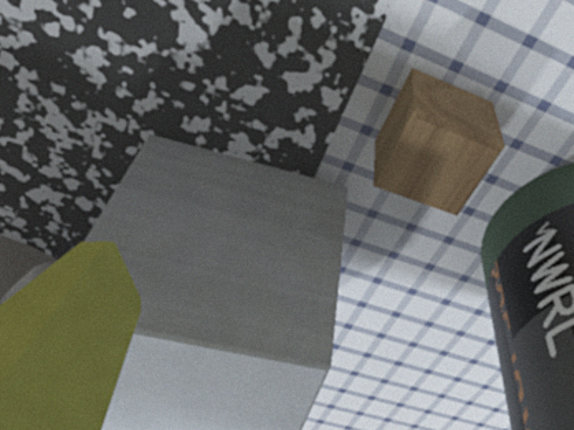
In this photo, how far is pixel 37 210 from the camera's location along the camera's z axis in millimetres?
167

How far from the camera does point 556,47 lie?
0.378 feet

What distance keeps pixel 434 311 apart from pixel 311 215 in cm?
6.6

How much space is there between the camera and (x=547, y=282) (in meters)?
0.114

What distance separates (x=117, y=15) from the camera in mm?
127

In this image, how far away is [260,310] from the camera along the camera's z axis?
0.111 metres

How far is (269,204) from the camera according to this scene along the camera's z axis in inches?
5.29

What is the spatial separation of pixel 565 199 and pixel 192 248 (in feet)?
0.280

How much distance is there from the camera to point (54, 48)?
0.134m

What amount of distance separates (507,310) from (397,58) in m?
0.063

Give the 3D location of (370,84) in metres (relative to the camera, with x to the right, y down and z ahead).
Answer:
(0.019, -0.030, 0.128)

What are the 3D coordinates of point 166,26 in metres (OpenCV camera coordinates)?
(-0.025, -0.040, 0.127)

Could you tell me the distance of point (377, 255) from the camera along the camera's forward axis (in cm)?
16.3
